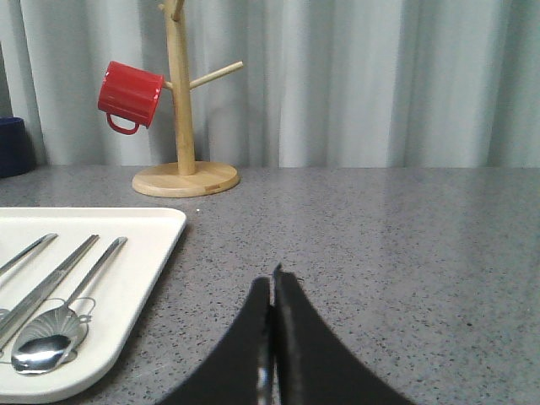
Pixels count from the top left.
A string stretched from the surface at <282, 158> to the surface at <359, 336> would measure 17.1 inches.
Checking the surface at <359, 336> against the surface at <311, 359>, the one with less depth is the surface at <311, 359>.
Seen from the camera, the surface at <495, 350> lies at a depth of 10.3 inches.
